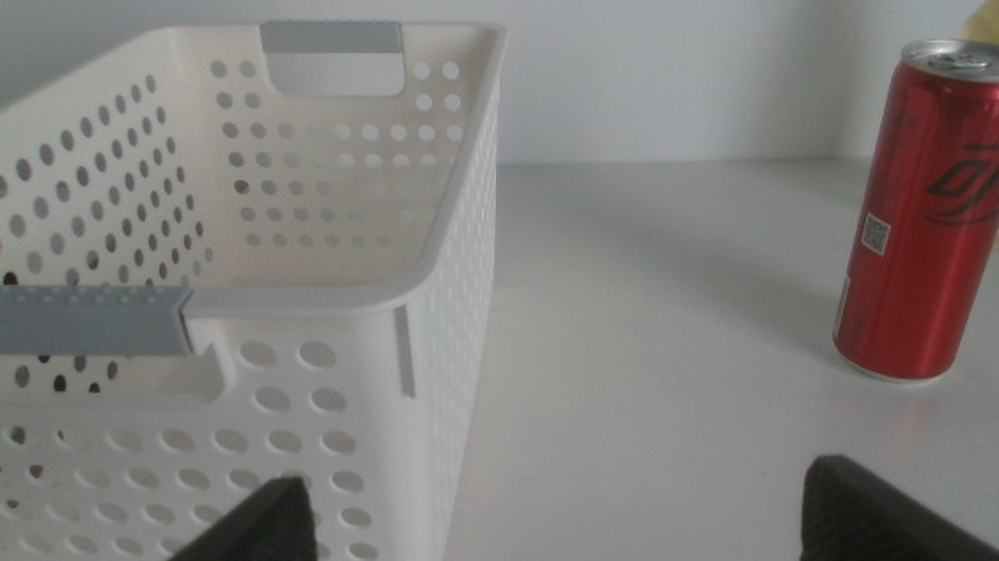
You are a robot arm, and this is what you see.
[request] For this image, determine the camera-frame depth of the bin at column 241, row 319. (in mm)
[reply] 185 mm.
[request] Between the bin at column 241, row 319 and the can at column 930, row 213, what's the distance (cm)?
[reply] 27.3 cm.
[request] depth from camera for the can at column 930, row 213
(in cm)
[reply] 32.9 cm.
